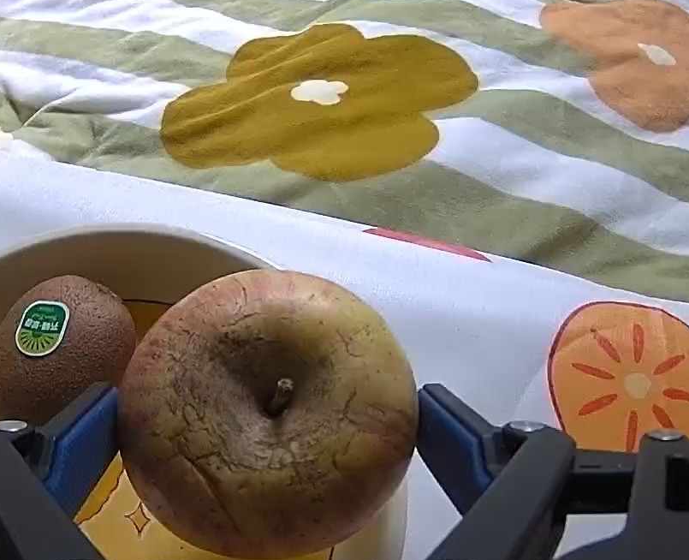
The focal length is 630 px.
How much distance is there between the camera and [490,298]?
0.866ft

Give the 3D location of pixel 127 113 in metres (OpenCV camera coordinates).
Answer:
(-0.216, -0.167, 0.600)

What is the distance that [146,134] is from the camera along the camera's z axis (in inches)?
23.03

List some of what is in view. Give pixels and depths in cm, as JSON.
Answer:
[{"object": "kiwi", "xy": [58, 346], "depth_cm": 19.3}, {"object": "flowered quilt", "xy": [341, 16], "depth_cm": 68.8}, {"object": "wrinkled reddish apple", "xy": [268, 410], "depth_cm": 12.4}]

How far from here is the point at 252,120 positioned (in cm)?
58.3

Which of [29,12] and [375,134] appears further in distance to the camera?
[29,12]

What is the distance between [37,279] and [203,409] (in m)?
0.144

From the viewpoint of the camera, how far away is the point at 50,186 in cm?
29.6

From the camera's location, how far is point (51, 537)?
63 millimetres

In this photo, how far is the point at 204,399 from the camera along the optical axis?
0.120 metres

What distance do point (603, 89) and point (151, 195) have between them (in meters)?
0.521

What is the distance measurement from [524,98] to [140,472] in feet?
1.880

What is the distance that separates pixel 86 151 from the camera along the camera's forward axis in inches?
22.84

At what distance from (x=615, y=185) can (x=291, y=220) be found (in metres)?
0.381

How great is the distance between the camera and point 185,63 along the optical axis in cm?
64.8

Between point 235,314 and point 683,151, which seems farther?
point 683,151

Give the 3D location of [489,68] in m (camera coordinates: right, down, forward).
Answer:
(0.155, -0.217, 0.630)

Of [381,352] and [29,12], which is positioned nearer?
[381,352]
